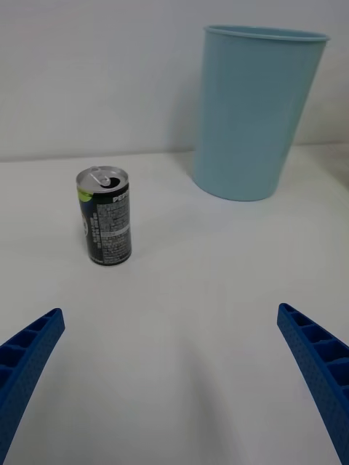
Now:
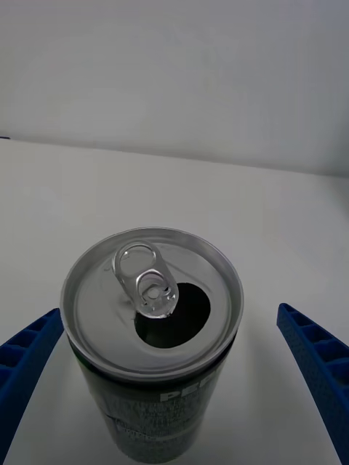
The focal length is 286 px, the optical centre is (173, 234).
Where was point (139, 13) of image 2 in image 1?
[38, 73]
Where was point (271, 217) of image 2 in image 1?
[145, 178]
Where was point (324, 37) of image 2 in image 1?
[146, 79]
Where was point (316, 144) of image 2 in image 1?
[161, 135]
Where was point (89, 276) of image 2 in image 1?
[81, 181]
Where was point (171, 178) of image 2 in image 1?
[81, 169]
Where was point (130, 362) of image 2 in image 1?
[103, 191]
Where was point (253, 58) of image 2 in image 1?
[112, 92]
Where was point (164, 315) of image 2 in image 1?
[108, 184]
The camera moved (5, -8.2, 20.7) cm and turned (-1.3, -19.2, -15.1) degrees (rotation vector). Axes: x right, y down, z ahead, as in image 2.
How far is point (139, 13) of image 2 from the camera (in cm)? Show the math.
Match in image 1: (38, 73)
Lens distortion: small
Without the rotation = (38, 73) rotated by (1.3, 19.2, 15.1) degrees = (184, 60)
Disparity in y = 60 − 13 = 47 px
Pixels from centre = 60 − 234 = -174 px
Depth = (focal length × move down − pixels from centre × move ahead) ÷ disparity = (286 × (-8.2) − (-174) × 20.7) ÷ 47 = (-2345.2 − (-3601.8)) ÷ 47 = 1256.6 ÷ 47 = 26.7 cm
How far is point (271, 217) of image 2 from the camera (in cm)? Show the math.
Match in image 1: (145, 178)
Lens distortion: small
Without the rotation = (145, 178) rotated by (1.3, 19.2, 15.1) degrees = (259, 177)
Disparity in y = 177 − 217 = -40 px
Pixels from centre = 177 − 234 = -57 px
Depth = (focal length × move down − pixels from centre × move ahead) ÷ disparity = (286 × (-8.2) − (-57) × 20.7) ÷ (-40) = (-2345.2 − (-1179.9)) ÷ (-40) = -1165.3 ÷ (-40) = 29.1 cm
